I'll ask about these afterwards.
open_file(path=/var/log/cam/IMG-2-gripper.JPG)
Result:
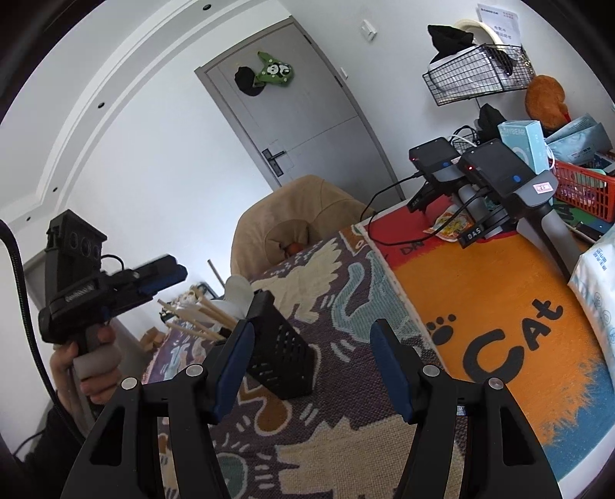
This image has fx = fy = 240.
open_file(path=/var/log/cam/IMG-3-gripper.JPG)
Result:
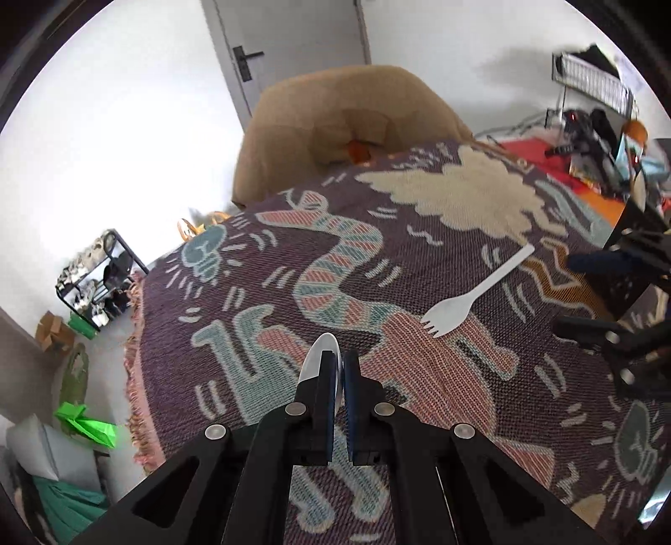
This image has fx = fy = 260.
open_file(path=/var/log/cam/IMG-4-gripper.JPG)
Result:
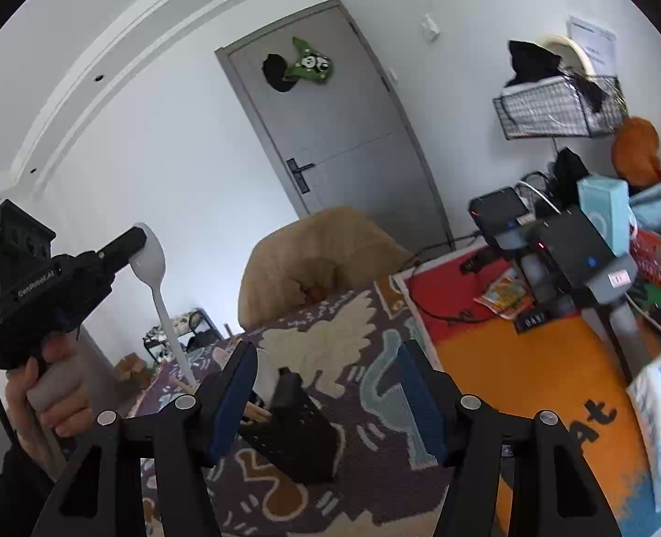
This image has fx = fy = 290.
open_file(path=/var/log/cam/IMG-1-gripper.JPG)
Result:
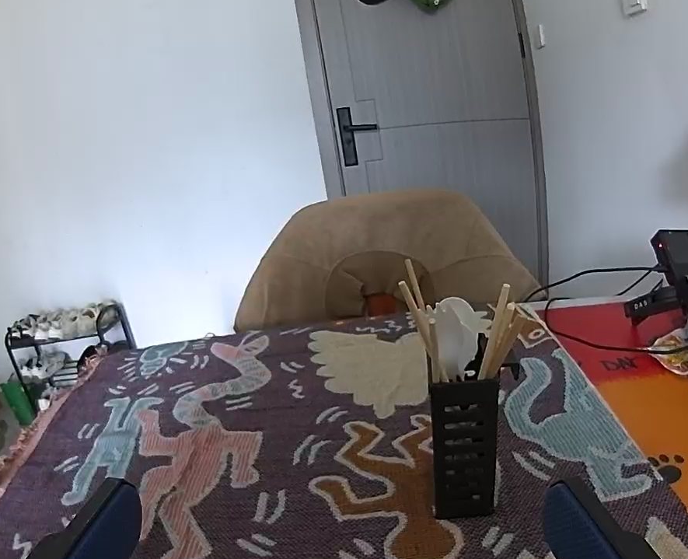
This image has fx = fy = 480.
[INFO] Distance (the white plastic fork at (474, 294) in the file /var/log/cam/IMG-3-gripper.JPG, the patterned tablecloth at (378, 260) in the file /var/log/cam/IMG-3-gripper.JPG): 4.1in
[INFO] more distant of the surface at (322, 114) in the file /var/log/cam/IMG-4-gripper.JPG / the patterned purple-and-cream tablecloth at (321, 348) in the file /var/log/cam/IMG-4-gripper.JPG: The surface at (322, 114) in the file /var/log/cam/IMG-4-gripper.JPG
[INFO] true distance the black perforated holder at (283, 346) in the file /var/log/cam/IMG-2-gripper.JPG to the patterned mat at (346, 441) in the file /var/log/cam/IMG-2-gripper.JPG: 5.0in
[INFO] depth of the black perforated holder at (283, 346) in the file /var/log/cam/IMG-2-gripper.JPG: 9.9in
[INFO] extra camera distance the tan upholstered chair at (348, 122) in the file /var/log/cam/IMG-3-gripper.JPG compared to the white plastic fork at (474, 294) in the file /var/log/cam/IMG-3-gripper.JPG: 10.9in
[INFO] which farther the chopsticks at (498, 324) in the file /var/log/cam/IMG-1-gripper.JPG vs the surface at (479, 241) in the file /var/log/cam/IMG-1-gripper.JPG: The surface at (479, 241) in the file /var/log/cam/IMG-1-gripper.JPG
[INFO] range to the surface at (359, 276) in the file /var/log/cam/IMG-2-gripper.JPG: 15.8in
